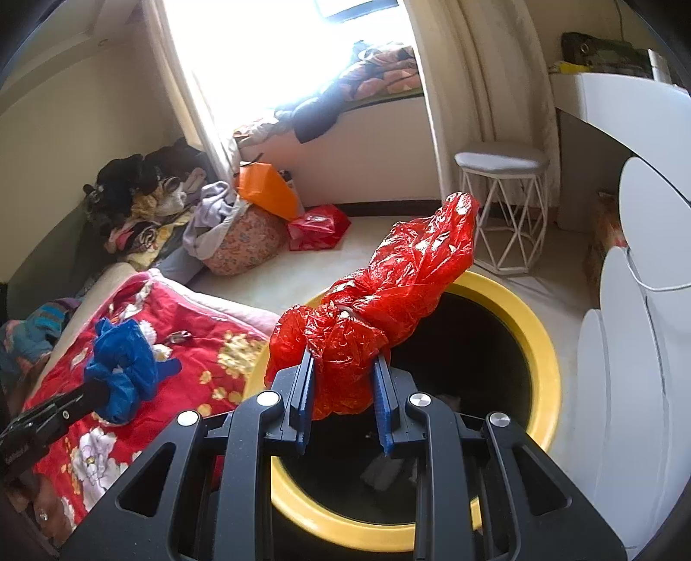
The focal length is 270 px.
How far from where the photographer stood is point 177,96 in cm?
123.6

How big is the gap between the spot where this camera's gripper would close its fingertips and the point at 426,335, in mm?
198

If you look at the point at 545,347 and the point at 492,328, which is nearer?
the point at 545,347

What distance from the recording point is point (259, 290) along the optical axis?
1341mm

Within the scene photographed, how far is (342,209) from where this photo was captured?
1.60 m

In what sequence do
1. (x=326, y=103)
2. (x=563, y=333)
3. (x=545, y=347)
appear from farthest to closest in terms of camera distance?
(x=326, y=103) → (x=563, y=333) → (x=545, y=347)

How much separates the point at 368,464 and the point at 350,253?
3.591 ft

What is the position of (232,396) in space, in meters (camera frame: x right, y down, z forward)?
(-0.121, 0.123, 0.252)

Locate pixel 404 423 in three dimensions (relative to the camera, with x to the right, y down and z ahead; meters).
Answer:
(0.018, 0.043, 0.072)

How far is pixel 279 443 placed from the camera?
6.4cm

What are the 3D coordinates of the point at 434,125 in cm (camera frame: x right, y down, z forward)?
(33.1, -57.9, 80.3)

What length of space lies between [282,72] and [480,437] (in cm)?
202.0

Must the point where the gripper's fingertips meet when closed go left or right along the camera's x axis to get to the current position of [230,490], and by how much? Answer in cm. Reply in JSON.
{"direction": "left", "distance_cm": 2.7}

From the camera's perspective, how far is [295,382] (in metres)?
0.09

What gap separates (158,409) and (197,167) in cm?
183.7

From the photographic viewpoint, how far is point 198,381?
10.49 inches

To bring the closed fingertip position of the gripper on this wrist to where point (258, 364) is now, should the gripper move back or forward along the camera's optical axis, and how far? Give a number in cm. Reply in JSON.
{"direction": "forward", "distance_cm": 11.3}

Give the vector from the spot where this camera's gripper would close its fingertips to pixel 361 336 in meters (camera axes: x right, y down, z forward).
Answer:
(0.006, -0.015, -0.022)

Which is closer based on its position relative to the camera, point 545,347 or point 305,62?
point 545,347

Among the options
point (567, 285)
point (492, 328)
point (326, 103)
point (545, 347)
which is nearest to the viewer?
point (545, 347)

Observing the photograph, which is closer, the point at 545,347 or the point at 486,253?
the point at 545,347

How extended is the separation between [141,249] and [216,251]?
1.913ft

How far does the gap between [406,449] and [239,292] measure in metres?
1.45

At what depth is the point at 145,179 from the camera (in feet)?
4.07

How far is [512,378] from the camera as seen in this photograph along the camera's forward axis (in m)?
0.19

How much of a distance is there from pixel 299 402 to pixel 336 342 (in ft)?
0.11

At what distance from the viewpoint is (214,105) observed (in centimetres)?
137.4
